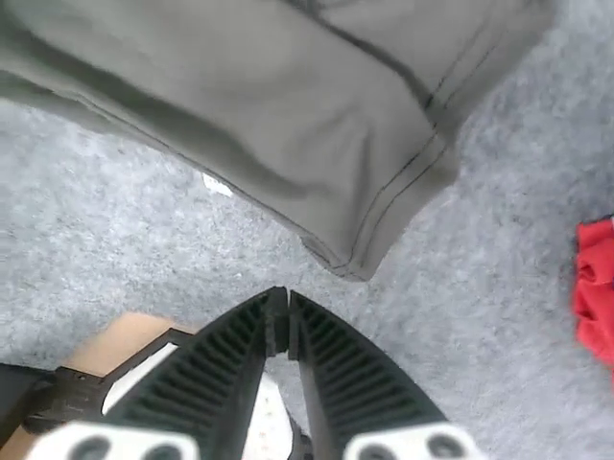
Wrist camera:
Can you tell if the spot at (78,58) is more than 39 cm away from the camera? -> no
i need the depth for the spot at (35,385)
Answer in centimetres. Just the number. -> 24.6
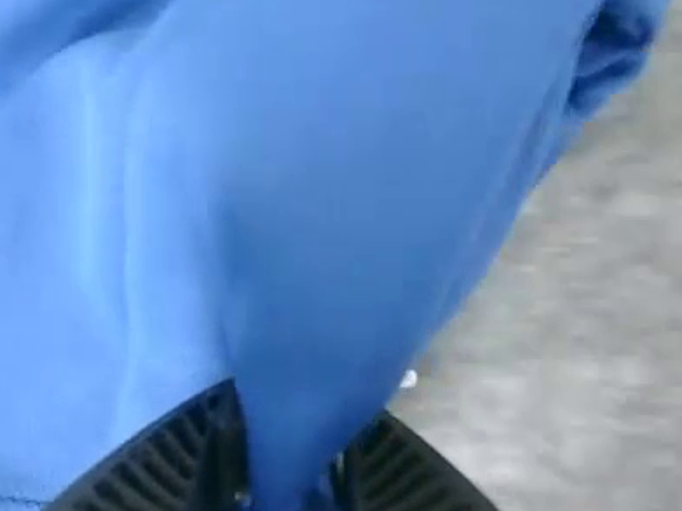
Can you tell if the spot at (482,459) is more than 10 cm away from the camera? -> yes
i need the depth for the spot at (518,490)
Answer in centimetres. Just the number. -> 19.1
